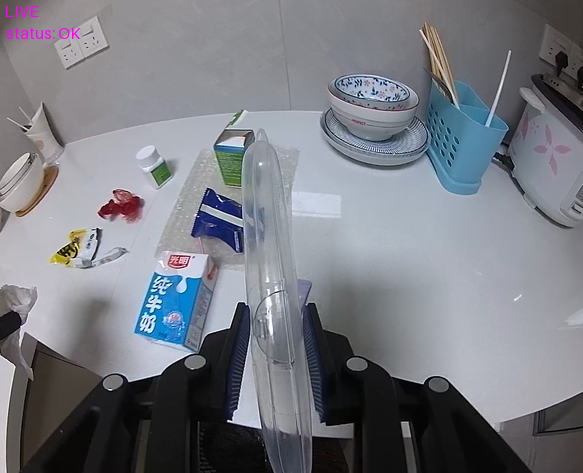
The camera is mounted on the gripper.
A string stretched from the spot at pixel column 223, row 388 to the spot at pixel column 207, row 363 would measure 1.0 centimetres.
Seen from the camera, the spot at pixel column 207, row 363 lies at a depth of 7.3 centimetres.
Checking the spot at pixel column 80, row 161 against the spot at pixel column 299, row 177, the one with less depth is the spot at pixel column 299, row 177.
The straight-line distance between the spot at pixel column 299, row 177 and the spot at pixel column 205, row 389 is 36.8 centimetres.
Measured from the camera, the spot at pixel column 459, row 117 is 29.5 centimetres away.
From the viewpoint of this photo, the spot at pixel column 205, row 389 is 6.6 centimetres away.
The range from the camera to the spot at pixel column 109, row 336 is 27.7 centimetres.
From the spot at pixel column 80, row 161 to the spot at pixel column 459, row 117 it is 81.5 centimetres.
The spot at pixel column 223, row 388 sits 6.6 centimetres from the camera.
